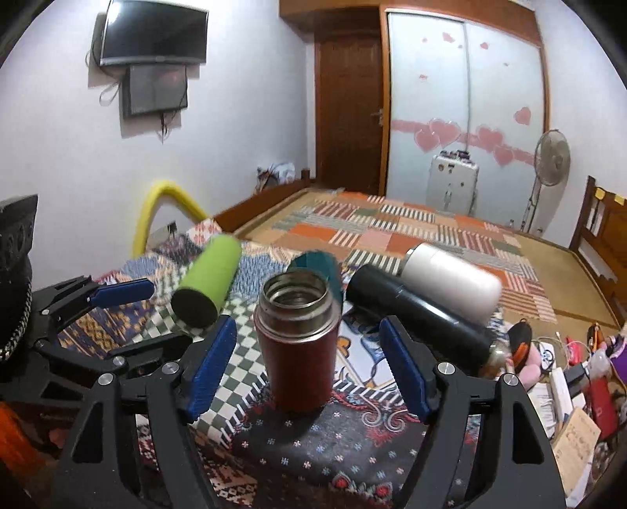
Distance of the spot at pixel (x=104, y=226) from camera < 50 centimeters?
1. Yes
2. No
2. No
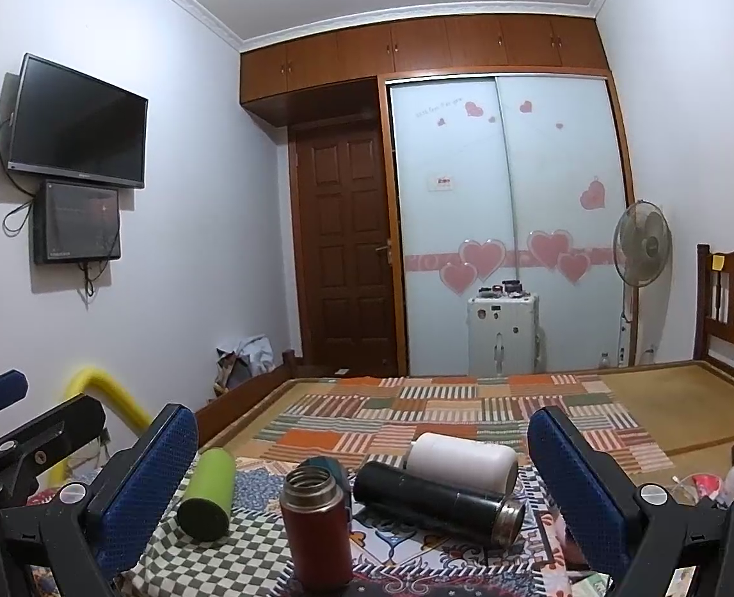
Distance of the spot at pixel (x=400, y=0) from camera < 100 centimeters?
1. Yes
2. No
2. No
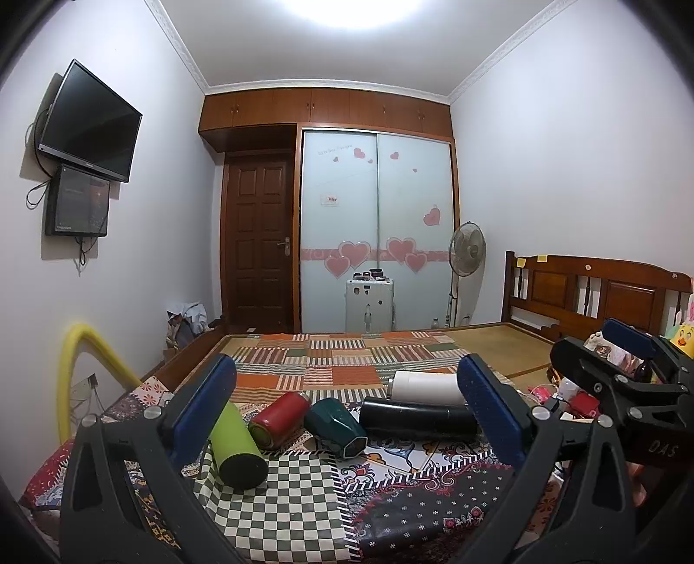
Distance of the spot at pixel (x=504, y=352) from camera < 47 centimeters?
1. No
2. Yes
1. No
